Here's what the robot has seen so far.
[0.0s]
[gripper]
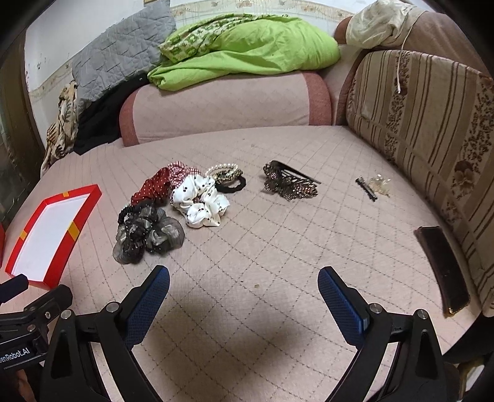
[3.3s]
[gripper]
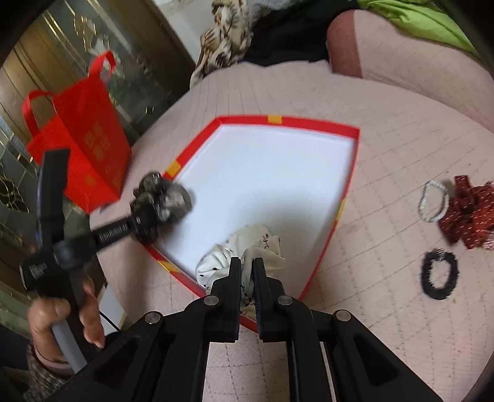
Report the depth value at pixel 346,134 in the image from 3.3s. Relative to the camera, pixel 346,134 in the image from 3.3s sits at a depth of 21.3 cm.
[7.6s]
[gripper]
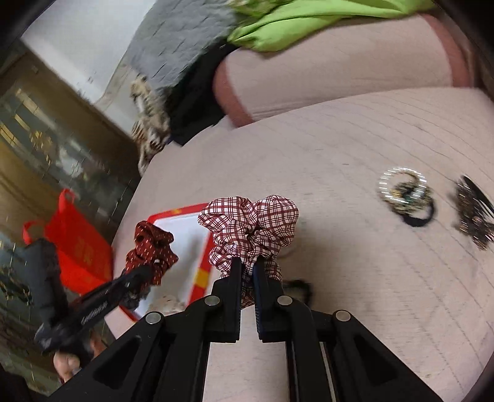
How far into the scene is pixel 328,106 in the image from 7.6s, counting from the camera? Pixel 328,106 in the image from 7.6s lies at roughly 34.8 cm from the camera.
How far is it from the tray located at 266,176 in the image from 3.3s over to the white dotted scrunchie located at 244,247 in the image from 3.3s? The estimated distance from the white dotted scrunchie located at 244,247 in the image from 3.3s to the tray located at 266,176 in the image from 3.3s is 13.3 cm.
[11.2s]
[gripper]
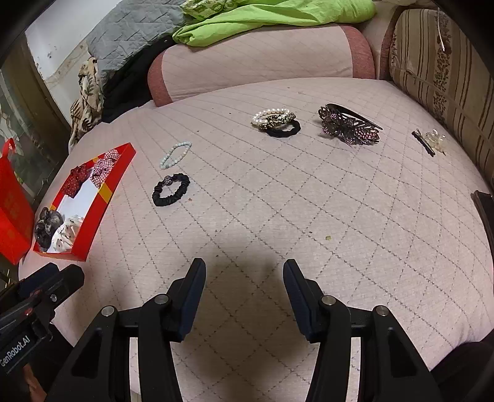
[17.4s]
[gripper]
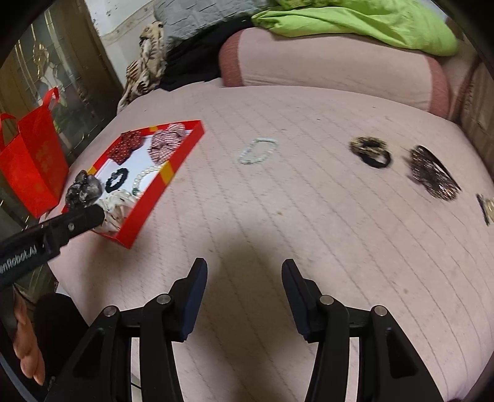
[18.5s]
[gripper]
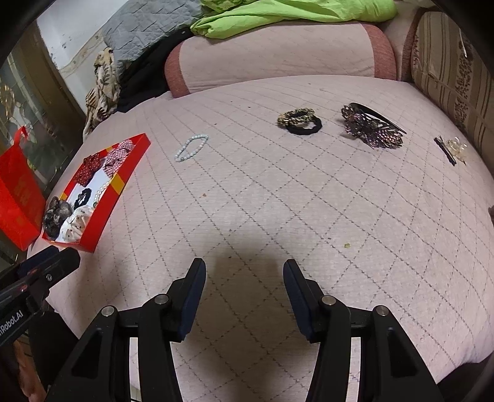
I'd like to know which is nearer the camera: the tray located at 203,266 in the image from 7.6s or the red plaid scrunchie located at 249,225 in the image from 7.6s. In the comparison between the tray located at 203,266 in the image from 7.6s and the red plaid scrunchie located at 249,225 in the image from 7.6s, the closer to the camera is the red plaid scrunchie.
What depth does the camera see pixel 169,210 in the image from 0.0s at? Pixel 169,210 in the image from 0.0s sits 30.3 cm from the camera.
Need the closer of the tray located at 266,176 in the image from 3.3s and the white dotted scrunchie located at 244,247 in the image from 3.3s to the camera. Comparing the tray located at 266,176 in the image from 3.3s with the white dotted scrunchie located at 244,247 in the image from 3.3s, the nearer to the camera is the white dotted scrunchie.
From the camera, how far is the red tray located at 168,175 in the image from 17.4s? The red tray located at 168,175 in the image from 17.4s sits 26.8 cm from the camera.
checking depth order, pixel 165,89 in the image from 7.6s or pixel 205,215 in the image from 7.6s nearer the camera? Pixel 165,89 in the image from 7.6s and pixel 205,215 in the image from 7.6s differ in depth, and the closer of them is pixel 205,215 in the image from 7.6s.
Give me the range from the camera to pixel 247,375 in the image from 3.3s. Pixel 247,375 in the image from 3.3s appears at a camera distance of 12.8 cm.
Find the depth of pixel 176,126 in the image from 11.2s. Relative to the camera, pixel 176,126 in the image from 11.2s sits at a depth of 37.4 cm.
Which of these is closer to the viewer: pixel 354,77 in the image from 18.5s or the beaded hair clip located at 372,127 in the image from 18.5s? Of pixel 354,77 in the image from 18.5s and the beaded hair clip located at 372,127 in the image from 18.5s, the lower depth value goes to the beaded hair clip located at 372,127 in the image from 18.5s.
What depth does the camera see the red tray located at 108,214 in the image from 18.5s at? Looking through the camera, the red tray located at 108,214 in the image from 18.5s is about 24.8 cm away.
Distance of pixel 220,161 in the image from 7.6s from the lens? The distance between the lens and pixel 220,161 in the image from 7.6s is 46.5 cm.
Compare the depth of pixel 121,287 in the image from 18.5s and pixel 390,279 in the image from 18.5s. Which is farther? Given pixel 121,287 in the image from 18.5s and pixel 390,279 in the image from 18.5s, the farther one from the lens is pixel 121,287 in the image from 18.5s.
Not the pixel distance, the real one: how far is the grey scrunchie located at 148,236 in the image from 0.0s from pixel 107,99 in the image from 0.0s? The grey scrunchie located at 148,236 in the image from 0.0s and pixel 107,99 in the image from 0.0s are 74.6 cm apart.
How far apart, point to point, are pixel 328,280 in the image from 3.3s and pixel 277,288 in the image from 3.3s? The actual distance between pixel 328,280 in the image from 3.3s and pixel 277,288 in the image from 3.3s is close to 9.4 cm.
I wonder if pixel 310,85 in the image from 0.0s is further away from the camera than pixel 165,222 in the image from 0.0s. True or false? true
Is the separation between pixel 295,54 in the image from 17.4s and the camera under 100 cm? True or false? true
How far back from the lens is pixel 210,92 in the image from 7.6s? The z-distance from the camera to pixel 210,92 in the image from 7.6s is 53.1 cm.
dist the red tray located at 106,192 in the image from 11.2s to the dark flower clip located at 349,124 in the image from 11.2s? The distance of the red tray located at 106,192 in the image from 11.2s from the dark flower clip located at 349,124 in the image from 11.2s is about 39.3 cm.
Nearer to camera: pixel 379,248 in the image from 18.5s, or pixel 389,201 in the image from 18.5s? Looking at pixel 379,248 in the image from 18.5s and pixel 389,201 in the image from 18.5s, what sits nearer the lens is pixel 379,248 in the image from 18.5s.
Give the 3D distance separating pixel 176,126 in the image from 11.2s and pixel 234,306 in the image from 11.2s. The real-world distance between pixel 176,126 in the image from 11.2s and pixel 234,306 in the image from 11.2s is approximately 38.4 cm.
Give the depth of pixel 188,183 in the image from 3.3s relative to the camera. The camera's distance to pixel 188,183 in the image from 3.3s comes out to 28.8 cm.
